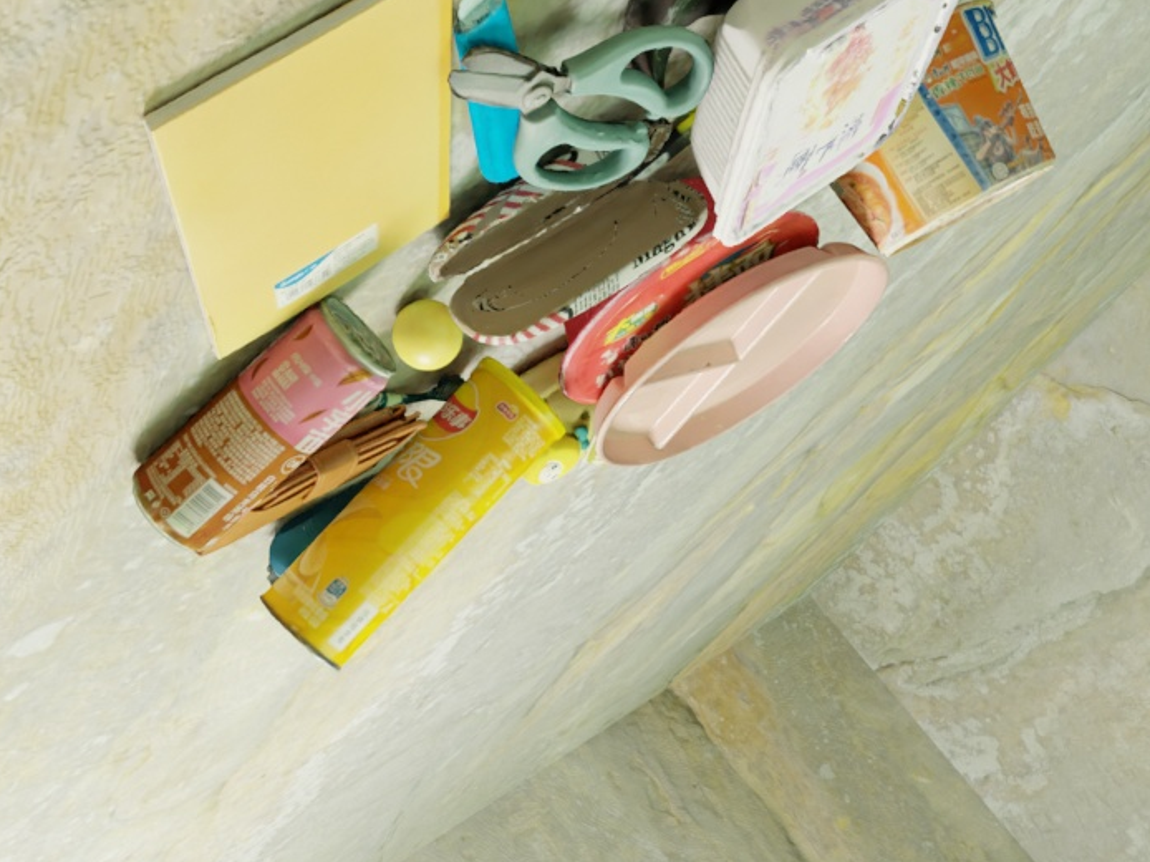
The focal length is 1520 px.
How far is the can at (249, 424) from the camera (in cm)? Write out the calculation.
Edge pixels: (157, 528), (367, 324)
Actual size across the line of sight ≈ 15.4 cm
Apparent size = √((367 - 157)² + (528 - 324)²) = 293 px
Distance = focal length · actual size / apparent size = 1520 · 15.4 / 293 = 79.9 cm
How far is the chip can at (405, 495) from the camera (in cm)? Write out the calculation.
Edge pixels: (286, 627), (556, 358)
Actual size across the line of sight ≈ 24.1 cm
Apparent size = √((556 - 286)² + (627 - 358)²) = 381 px
Distance = focal length · actual size / apparent size = 1520 · 24.1 / 381 = 96.1 cm
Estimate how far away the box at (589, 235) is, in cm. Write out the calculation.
Edge pixels: (435, 299), (696, 168)
Actual size across the line of sight ≈ 16.0 cm
Apparent size = √((696 - 435)² + (299 - 168)²) = 292 px
Distance = focal length · actual size / apparent size = 1520 · 16.0 / 292 = 83.3 cm
